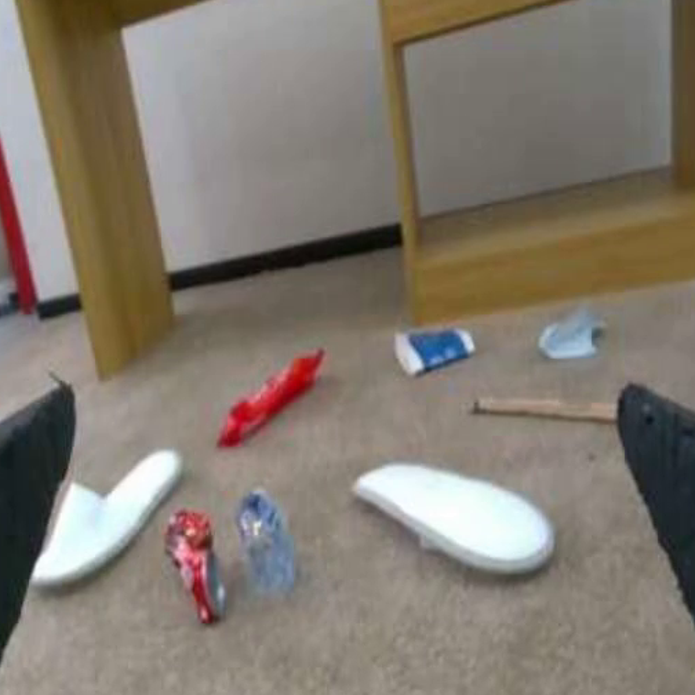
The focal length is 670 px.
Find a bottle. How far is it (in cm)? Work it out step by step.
Pixel: (268, 561)
Opposite edges: (241, 547), (292, 538)
Size in pixels = sqrt((292 - 241)^2 + (547 - 538)^2) = 52 px
True size ≈ 5.8 cm
Distance from the camera = focal length * true size / size in pixels = 670 * 5.8 / 52 = 74.7 cm
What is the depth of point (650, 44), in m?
1.63
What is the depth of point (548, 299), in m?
1.21
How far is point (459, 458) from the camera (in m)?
0.84
